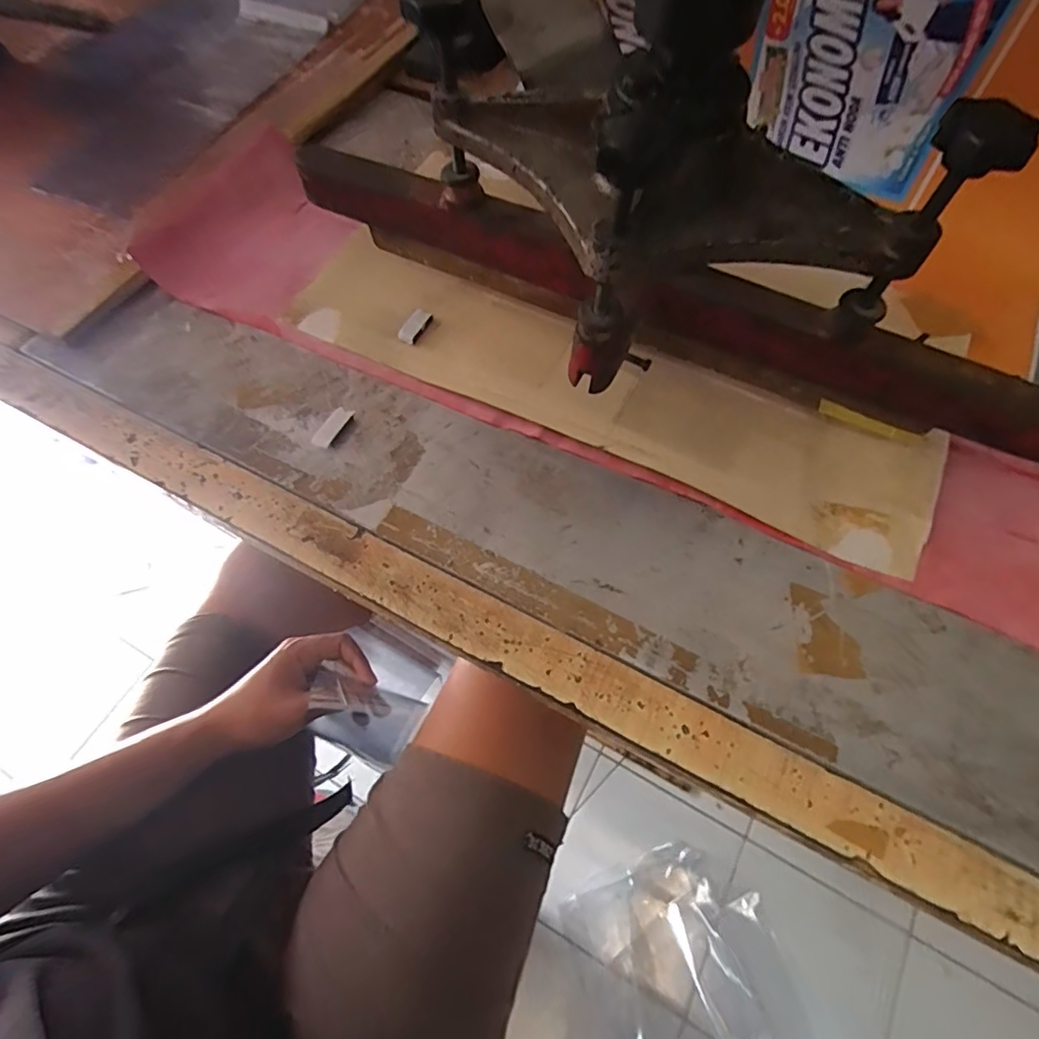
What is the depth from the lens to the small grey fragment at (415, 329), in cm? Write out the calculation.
Opposite edges: (426, 311), (402, 342)
Real span across the view ≈ 2.7 cm
Apparent span = √((426 - 402)² + (342 - 311)²) = 39 px
Focal length ≈ 560 px
Distance from the camera = focal length · real span / apparent span = 560 · 2.7 / 39 = 38.8 cm
